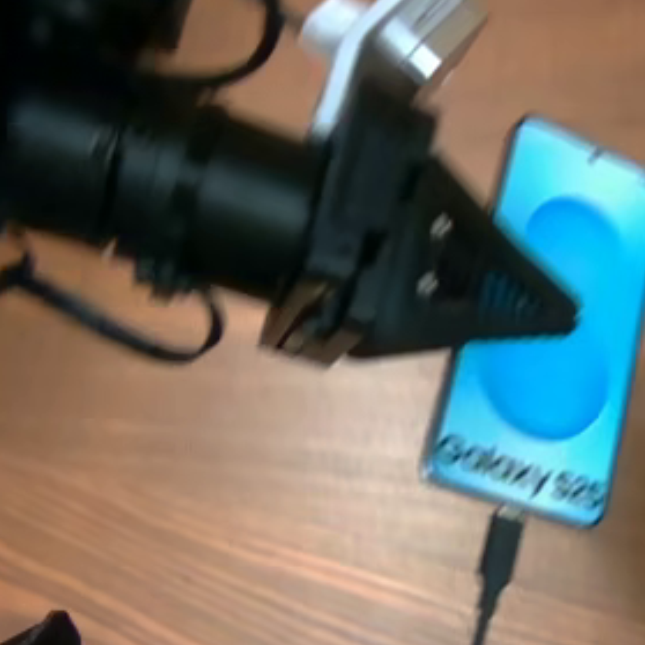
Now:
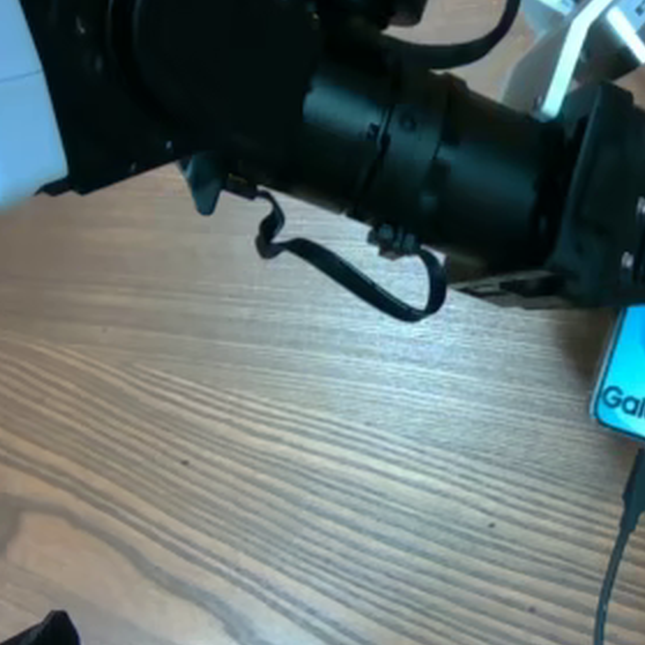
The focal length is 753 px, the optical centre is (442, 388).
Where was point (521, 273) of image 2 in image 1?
moved
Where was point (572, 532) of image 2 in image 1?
[543, 634]
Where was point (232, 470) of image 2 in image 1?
[229, 584]
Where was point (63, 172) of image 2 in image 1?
moved
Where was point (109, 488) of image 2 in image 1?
[111, 605]
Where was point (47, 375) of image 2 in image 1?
[56, 498]
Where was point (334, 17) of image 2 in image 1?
moved
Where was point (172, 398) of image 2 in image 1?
[174, 518]
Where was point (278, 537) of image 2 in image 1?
out of view
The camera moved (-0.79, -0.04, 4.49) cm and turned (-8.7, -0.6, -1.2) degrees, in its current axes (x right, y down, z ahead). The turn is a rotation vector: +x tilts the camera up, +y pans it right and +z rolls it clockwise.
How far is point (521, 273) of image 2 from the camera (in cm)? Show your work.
Same point in image 1: it moved, so can't triangulate
Estimated depth ~ 25.6 cm
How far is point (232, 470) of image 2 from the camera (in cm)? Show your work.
Same point in image 1: (229, 584)
Lens distortion: small
Corrected for the turn = (229, 584) rotated by (8.7, 0.6, 1.2) degrees = (240, 461)
Parallax in y = 461 - 470 = -9 px, too small to triangulate
Estimated depth ~ 43.9 cm
